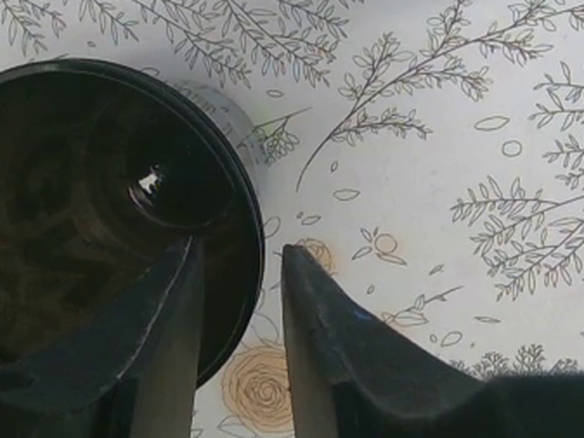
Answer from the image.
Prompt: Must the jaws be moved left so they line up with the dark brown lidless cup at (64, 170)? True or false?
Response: True

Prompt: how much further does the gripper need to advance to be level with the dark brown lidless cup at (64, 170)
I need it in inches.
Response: 2.2 in

